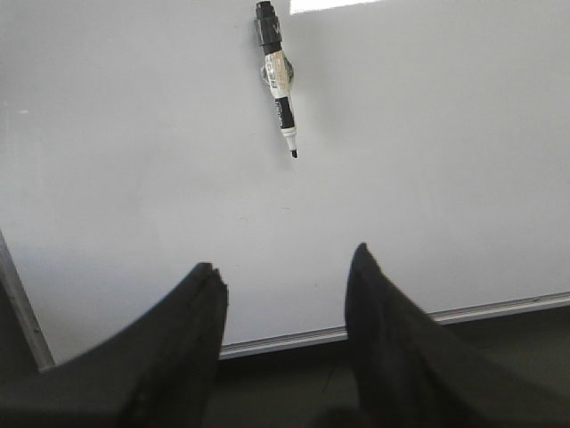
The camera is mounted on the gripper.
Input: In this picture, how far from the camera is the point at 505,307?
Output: around 20 inches
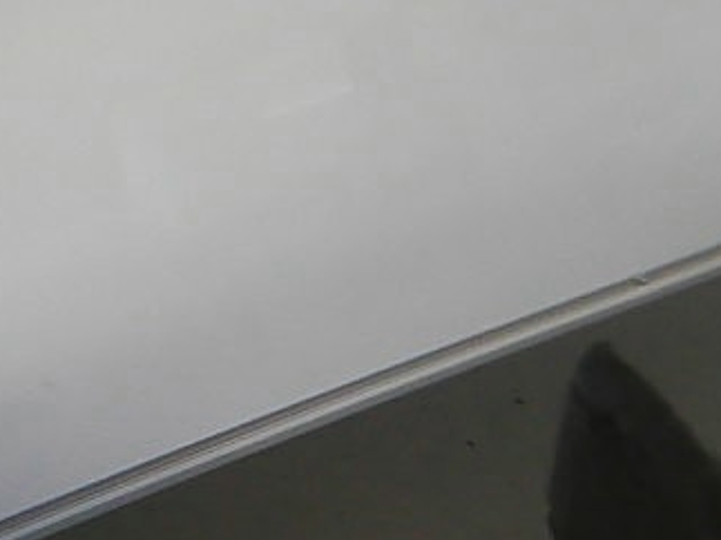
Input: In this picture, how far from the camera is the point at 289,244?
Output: around 16 inches
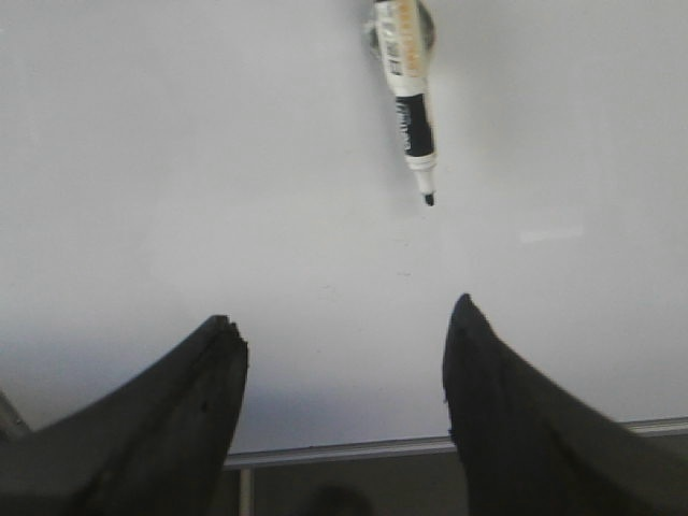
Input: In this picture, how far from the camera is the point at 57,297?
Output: around 13 inches
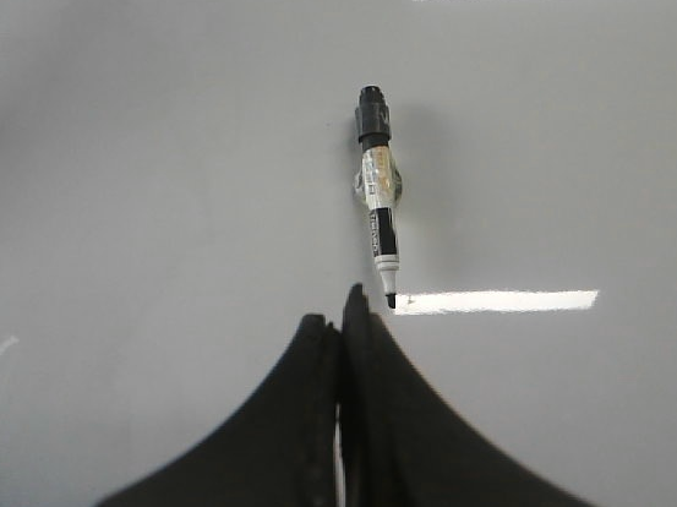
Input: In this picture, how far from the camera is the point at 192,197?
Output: around 15 inches
